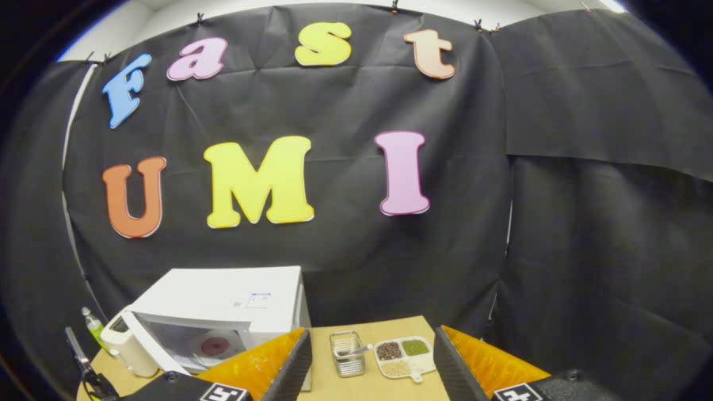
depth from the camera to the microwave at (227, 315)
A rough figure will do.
39 cm
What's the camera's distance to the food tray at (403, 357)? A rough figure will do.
51 cm
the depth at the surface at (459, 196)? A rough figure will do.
85 cm
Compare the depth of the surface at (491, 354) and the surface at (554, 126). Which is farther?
the surface at (554, 126)
